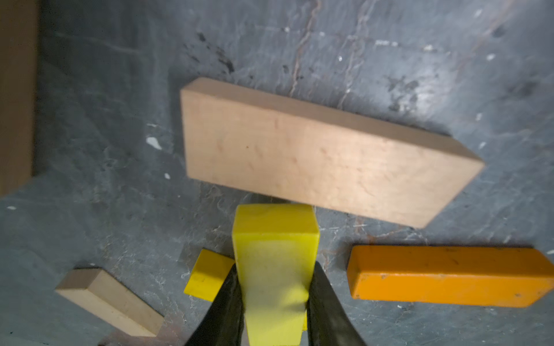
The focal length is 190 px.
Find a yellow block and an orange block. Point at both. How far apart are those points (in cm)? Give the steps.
Yellow block: at (275, 231), depth ≈ 6.6 cm
Orange block: at (491, 276), depth ≈ 8.5 cm
Offset in the image plane ≈ 9.8 cm
Depth offset = 8.5 - 6.6 = 1.9 cm
Distance = √(offset in the image plane² + depth offset²) = √(9.8² + 1.9²) = 10.0 cm
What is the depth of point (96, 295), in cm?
13.7
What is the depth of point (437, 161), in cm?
5.6
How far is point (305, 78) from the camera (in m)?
0.060
